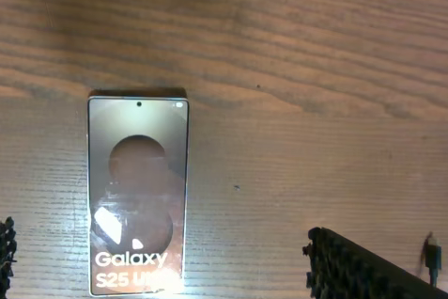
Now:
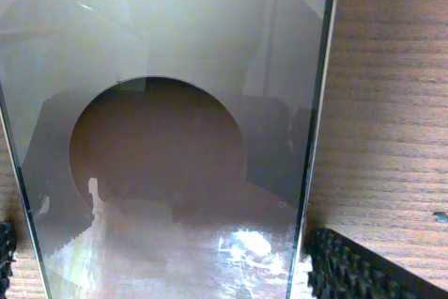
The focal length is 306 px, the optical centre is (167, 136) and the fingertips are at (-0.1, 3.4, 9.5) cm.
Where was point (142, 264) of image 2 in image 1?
[130, 205]
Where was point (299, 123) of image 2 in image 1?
[184, 153]
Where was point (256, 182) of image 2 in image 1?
[171, 169]
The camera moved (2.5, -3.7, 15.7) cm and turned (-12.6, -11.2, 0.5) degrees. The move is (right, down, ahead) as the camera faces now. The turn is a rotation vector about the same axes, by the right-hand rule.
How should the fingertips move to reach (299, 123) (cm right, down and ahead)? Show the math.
Match in image 1: (184, 153)
Lens distortion: small
Corrected for the turn = (184, 153) rotated by (12.6, 11.2, -0.5) degrees = (246, 84)
Shift in x = 246 − 299 = -53 px
Pixels from centre = 246 − 167 = 79 px
Depth = (focal length × move right − pixels from centre × move ahead) / shift = (306 × 2.5 − 79 × 15.7) / (-53) = (765 − 1240.3) / (-53) = -475.3 / (-53) = 9.0 cm
Right of the camera = (x − centre x) × depth / focal length = (299 − 167) × 9.0 / 306 = 3.9 cm
Down from the camera = (y − centre y) × depth / focal length = (123 − 136) × 9.0 / 306 = -0.4 cm
Offset = (right, down, depth) − fingertips = (3.9, -0.4, 9.0) − (-0.1, 3.4, 9.5) = (4.0, -3.8, -0.5) cm
Would closing now pinch that exact spot? no
